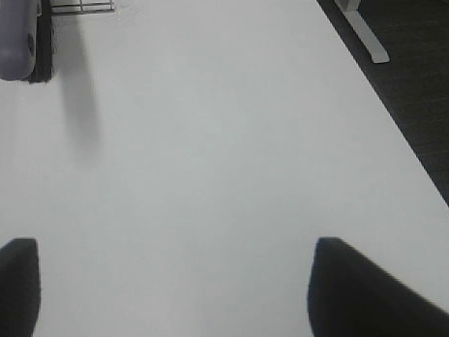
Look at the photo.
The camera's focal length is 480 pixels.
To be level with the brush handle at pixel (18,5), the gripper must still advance 0.284 m.
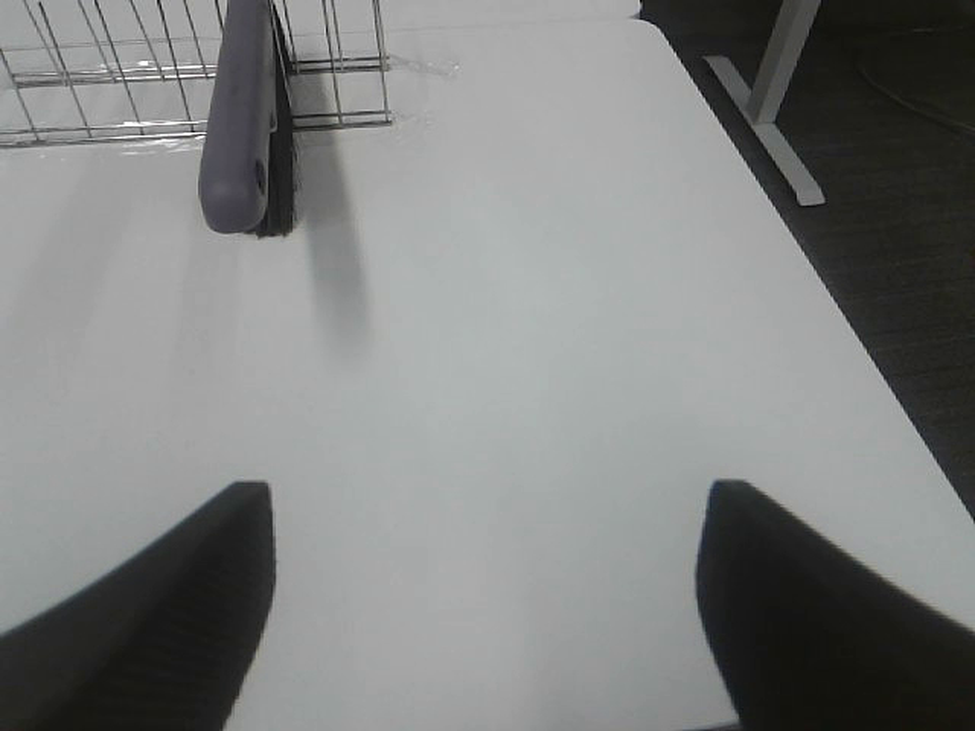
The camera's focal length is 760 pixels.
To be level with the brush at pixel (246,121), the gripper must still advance 0.279 m.
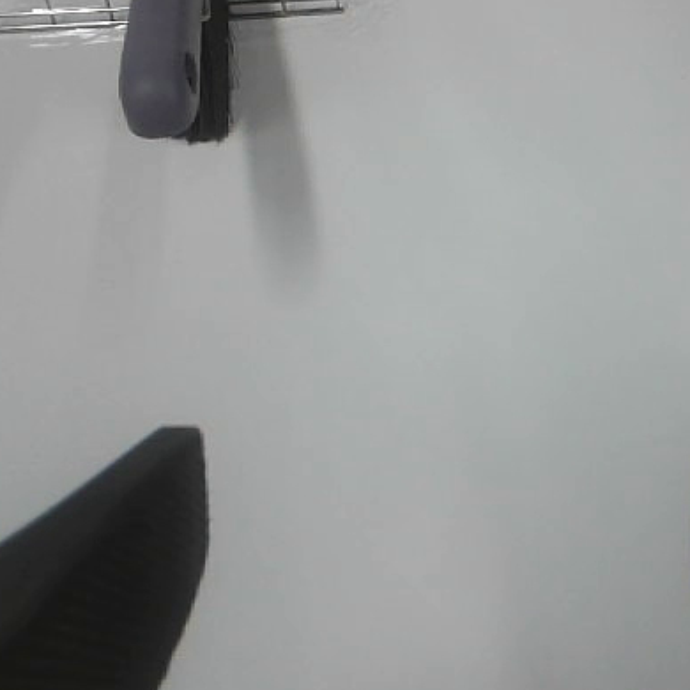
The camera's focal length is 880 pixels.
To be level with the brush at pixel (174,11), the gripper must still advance 0.278 m.
